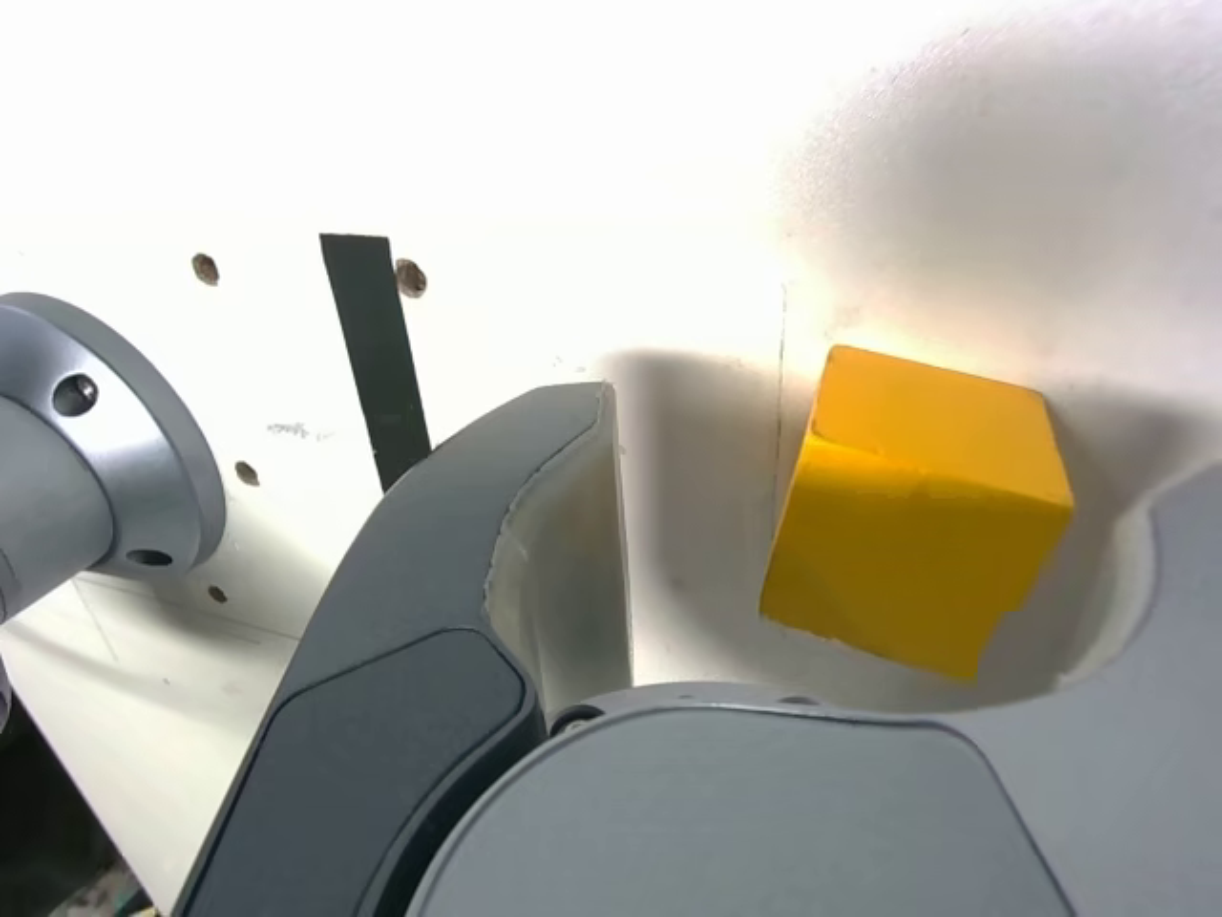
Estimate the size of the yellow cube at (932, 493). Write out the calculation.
Real size ≈ 5.5 cm
Edge pixels: (886, 655), (967, 375)
Size in pixels = √((967 − 886)² + (655 − 375)²) = 291 px
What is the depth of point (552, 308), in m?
0.168
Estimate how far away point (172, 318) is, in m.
0.212
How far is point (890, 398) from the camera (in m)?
0.131
